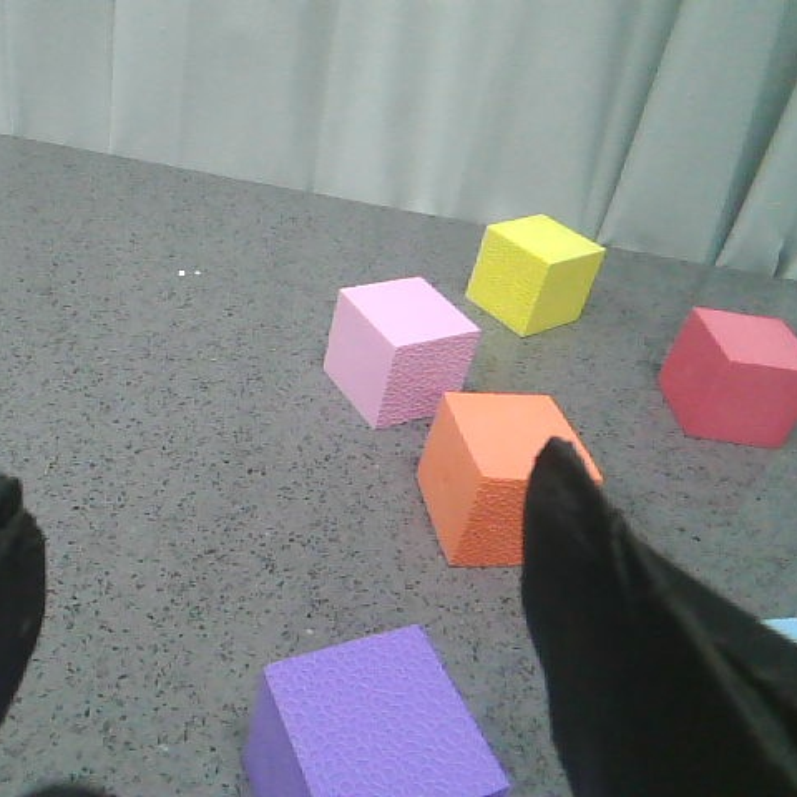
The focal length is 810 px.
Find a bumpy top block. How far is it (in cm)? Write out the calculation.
Pixel: (537, 269)
Edge pixels: (478, 253), (586, 297)
Size in pixels = sqrt((586 - 478)**2 + (297 - 253)**2) = 117 px
Real size ~ 8.3 cm
Distance = focal length * real size / size in pixels = 810 * 8.3 / 117 = 57.5 cm
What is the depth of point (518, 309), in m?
0.57
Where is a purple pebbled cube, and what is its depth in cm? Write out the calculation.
Pixel: (362, 718)
Edge pixels: (254, 711), (467, 711)
Size in pixels = 467 - 254 = 213 px
Real size ~ 6.9 cm
Distance = focal length * real size / size in pixels = 810 * 6.9 / 213 = 26.2 cm
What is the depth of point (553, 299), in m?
0.57
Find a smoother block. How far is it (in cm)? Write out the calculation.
Pixel: (485, 444)
Edge pixels: (510, 394), (510, 565)
Size in pixels = 565 - 394 = 171 px
Real size ~ 8.2 cm
Distance = focal length * real size / size in pixels = 810 * 8.2 / 171 = 38.8 cm
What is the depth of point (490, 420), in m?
0.39
